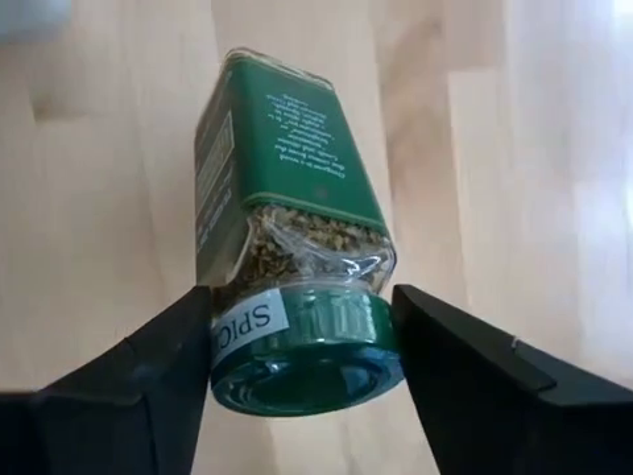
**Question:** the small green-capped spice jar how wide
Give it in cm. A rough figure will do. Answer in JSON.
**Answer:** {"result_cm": 5}

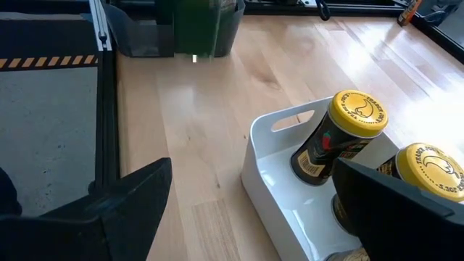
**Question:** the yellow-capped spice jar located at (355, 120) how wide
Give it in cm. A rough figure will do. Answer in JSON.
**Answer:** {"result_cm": 4}

